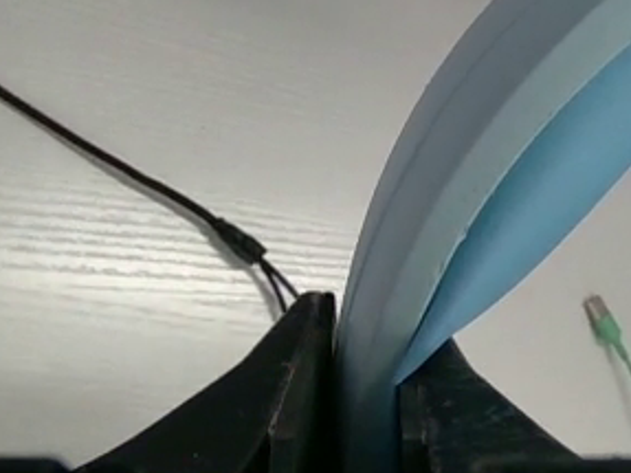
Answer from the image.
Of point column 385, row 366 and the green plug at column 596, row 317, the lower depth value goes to point column 385, row 366.
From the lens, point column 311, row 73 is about 18.1 inches away.
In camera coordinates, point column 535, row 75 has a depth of 3.7 inches.
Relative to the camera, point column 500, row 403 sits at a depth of 3.7 inches.
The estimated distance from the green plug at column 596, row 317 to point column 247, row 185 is 9.4 inches.
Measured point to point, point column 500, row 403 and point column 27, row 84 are 13.4 inches apart.
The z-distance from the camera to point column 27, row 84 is 15.4 inches.
